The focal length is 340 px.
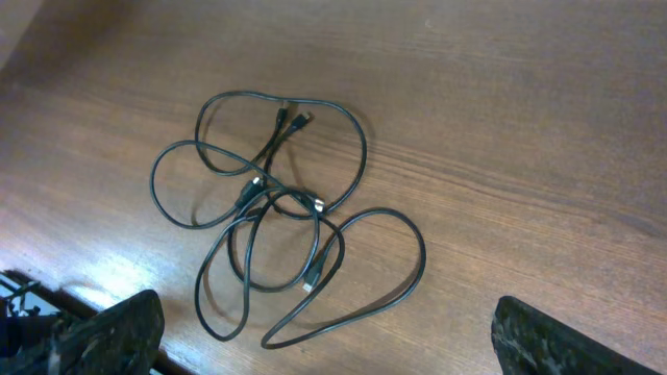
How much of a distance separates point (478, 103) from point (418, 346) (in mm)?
292

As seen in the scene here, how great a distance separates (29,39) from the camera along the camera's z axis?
0.771 m

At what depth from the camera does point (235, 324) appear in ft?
1.374

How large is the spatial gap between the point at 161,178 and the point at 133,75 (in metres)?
0.239

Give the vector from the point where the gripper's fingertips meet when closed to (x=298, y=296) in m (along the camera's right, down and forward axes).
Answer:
(-0.038, 0.097, 0.312)

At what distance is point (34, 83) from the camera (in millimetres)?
708

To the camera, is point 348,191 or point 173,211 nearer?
point 348,191

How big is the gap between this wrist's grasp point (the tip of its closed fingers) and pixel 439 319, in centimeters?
30.3

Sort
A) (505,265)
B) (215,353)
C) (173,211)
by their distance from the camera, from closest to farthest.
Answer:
(505,265), (215,353), (173,211)

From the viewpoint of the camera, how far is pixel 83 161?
0.589 metres

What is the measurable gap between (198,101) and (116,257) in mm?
273

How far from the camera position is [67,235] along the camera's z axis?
54.6cm

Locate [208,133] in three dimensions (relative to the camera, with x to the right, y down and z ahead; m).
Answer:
(-0.189, -0.082, 0.526)

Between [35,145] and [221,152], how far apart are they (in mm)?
427

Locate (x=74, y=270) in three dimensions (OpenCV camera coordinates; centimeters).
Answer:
(-39.8, 13.0, 52.0)

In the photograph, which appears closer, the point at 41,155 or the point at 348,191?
the point at 348,191

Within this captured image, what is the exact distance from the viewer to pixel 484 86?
42.0 cm

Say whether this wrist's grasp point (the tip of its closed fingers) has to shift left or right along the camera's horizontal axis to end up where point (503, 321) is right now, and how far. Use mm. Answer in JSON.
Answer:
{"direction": "right", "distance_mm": 46}

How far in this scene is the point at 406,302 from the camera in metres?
0.369

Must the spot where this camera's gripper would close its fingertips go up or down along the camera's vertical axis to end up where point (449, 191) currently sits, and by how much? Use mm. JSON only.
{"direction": "up", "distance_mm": 30}

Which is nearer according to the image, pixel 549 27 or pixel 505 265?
pixel 505 265

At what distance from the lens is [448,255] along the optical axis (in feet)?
1.220

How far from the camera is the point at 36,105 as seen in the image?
0.682 meters

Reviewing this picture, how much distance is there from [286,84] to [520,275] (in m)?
0.397

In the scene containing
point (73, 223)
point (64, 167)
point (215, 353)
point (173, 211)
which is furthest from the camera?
point (64, 167)

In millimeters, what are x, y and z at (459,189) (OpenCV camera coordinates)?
(149, 3, 391)

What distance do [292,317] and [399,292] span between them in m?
0.130
